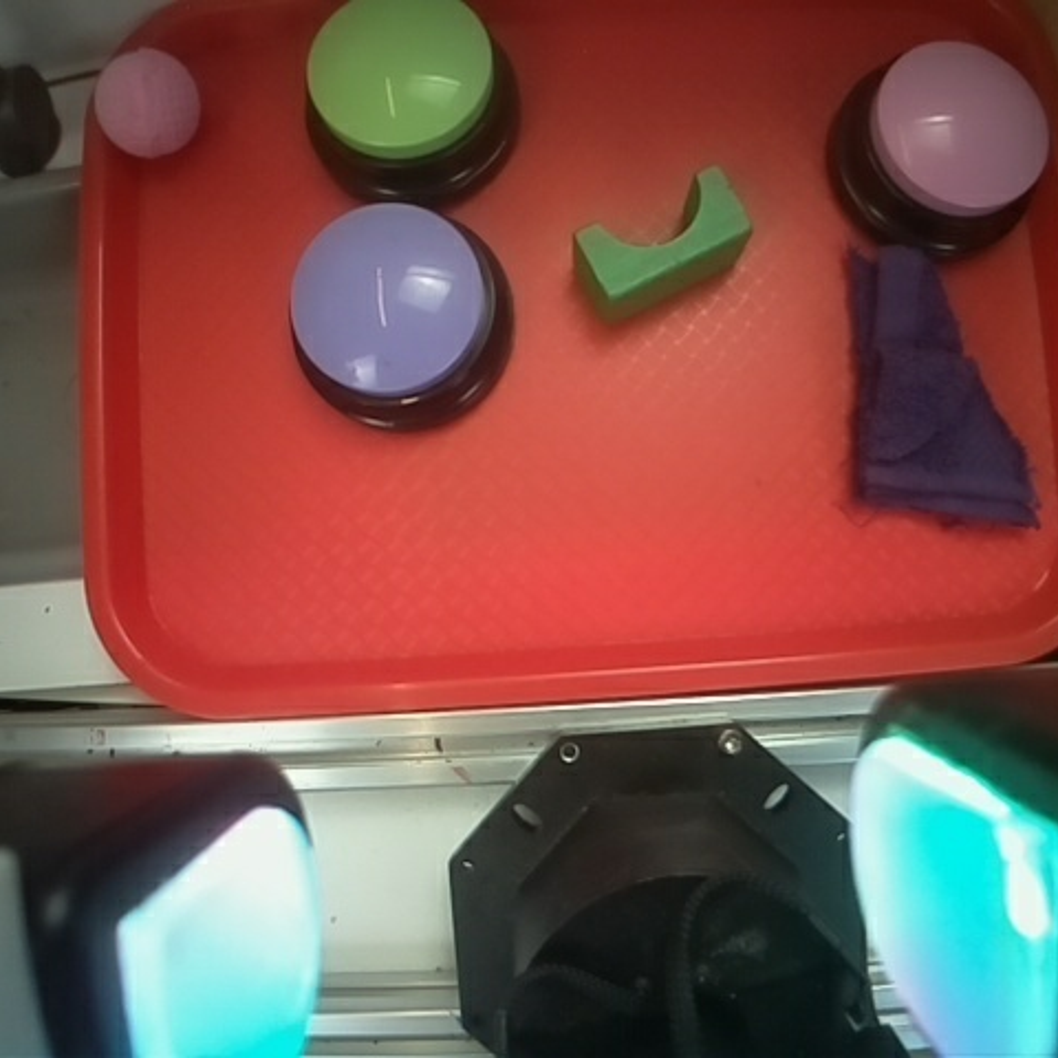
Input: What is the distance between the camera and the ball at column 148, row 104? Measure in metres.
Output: 0.272m, roughly.
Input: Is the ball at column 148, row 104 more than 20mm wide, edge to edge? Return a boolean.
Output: true
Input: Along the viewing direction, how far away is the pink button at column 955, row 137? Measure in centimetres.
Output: Its depth is about 28.8cm.
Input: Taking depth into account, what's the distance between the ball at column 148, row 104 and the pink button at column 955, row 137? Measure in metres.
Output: Around 0.328m, point to point.
